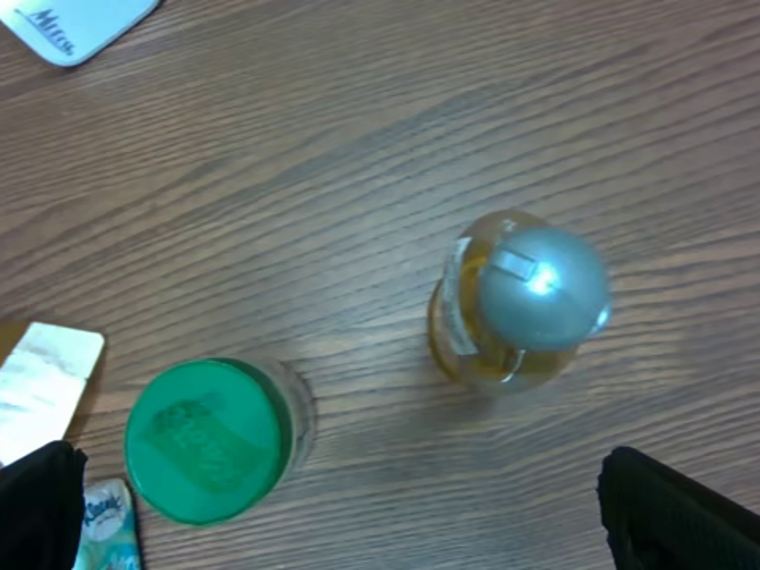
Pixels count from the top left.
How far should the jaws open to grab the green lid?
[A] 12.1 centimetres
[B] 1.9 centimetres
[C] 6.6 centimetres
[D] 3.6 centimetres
[C] 6.6 centimetres
